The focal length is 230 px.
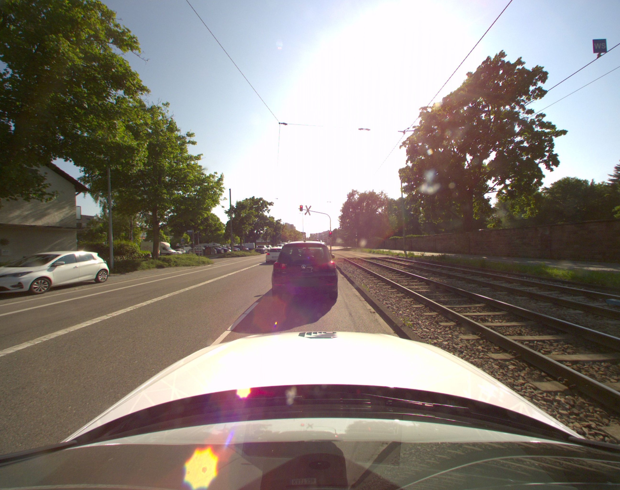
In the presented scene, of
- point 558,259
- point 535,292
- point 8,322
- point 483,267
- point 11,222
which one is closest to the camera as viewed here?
point 8,322

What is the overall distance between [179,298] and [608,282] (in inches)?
483

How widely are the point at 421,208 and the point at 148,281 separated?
90.3 feet

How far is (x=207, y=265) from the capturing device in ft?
70.0

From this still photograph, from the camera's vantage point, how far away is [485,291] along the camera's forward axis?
7.11m

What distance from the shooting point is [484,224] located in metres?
76.1

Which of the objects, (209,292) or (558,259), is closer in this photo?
(209,292)

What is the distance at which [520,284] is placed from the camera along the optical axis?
26.8 ft

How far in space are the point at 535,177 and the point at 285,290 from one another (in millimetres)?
24219

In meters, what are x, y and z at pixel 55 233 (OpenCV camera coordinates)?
(-19.70, -0.76, 17.64)

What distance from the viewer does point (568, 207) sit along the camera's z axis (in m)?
56.5

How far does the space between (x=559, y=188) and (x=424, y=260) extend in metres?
68.1

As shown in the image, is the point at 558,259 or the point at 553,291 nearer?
the point at 553,291

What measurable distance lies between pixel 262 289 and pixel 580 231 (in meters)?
16.6

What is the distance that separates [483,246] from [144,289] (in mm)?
23297

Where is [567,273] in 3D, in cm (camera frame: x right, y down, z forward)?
(873, 101, 800)

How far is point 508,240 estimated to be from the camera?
1700 cm

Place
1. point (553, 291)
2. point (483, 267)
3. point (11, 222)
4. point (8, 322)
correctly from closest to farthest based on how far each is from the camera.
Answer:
point (8, 322)
point (553, 291)
point (483, 267)
point (11, 222)

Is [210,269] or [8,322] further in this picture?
[210,269]

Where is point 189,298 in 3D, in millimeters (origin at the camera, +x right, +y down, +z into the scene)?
(-3656, 1570, 6772)

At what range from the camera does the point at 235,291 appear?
7659mm

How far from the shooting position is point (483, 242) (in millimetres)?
19509

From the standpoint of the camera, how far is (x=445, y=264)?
48.2 ft
